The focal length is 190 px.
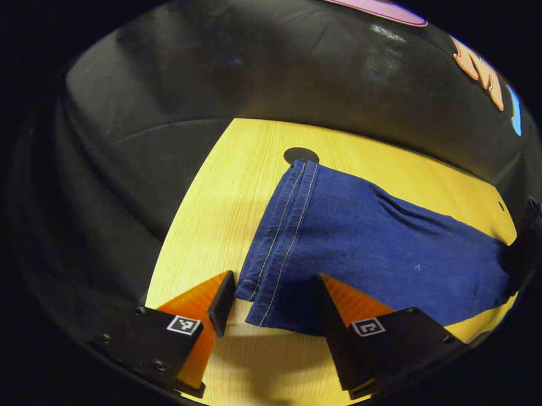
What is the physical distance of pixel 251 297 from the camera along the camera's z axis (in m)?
0.131

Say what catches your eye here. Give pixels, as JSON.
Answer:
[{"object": "yellow table", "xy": [214, 201]}]

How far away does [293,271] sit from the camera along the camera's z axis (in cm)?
14.4

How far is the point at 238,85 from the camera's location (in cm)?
27.9

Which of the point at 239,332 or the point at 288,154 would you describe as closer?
the point at 239,332

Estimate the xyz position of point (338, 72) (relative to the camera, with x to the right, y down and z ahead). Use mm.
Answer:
(115, -259, 224)

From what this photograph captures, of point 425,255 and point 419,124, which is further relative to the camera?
point 419,124

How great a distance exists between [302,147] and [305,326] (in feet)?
0.919

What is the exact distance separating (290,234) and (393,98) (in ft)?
1.099

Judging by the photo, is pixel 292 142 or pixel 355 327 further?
pixel 292 142

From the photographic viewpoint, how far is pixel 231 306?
0.126 meters

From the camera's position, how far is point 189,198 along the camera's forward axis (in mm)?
206

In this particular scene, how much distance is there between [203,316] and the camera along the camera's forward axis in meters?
0.076

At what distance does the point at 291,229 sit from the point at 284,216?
1.8 centimetres

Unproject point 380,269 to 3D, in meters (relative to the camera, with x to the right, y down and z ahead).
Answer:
(0.107, 0.073, 0.146)

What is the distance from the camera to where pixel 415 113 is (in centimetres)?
23.4

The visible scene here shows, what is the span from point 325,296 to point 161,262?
15.3 cm

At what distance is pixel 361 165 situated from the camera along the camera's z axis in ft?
0.889
